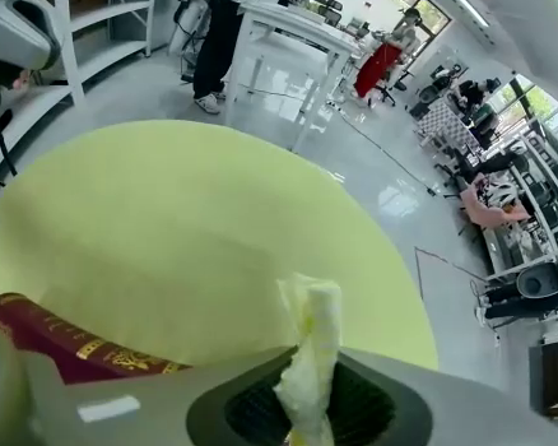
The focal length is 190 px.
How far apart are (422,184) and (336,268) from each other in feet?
7.88

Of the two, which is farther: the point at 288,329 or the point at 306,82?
the point at 306,82

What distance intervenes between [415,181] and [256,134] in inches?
69.76

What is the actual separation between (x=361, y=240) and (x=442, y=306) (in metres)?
1.62

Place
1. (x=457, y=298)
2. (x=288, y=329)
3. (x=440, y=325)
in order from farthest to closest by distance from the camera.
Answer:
1. (x=457, y=298)
2. (x=440, y=325)
3. (x=288, y=329)

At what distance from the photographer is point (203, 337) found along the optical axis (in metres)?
0.12

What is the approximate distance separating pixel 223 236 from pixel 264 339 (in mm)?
91

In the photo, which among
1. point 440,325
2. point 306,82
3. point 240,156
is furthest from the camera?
point 306,82

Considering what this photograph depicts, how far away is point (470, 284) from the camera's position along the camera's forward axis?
1.33m

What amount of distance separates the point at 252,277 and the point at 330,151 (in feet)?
5.30

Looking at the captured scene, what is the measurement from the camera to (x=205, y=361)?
118 millimetres

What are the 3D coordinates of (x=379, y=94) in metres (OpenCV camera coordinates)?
(1.789, -2.538, 3.096)

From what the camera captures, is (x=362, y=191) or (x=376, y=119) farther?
(x=376, y=119)

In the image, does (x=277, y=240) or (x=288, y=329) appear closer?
(x=288, y=329)

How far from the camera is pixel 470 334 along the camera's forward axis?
1026 millimetres

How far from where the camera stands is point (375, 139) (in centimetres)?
198.7

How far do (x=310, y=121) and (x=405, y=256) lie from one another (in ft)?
3.81

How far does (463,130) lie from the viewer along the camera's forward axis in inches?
80.60

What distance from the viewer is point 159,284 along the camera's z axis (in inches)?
5.28

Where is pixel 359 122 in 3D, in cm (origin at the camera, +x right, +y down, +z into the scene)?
(91.3, -122.3, 207.0)

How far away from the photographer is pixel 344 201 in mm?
227

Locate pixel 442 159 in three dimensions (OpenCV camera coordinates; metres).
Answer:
(2.912, -1.281, 2.723)

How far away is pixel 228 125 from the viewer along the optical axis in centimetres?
128.2
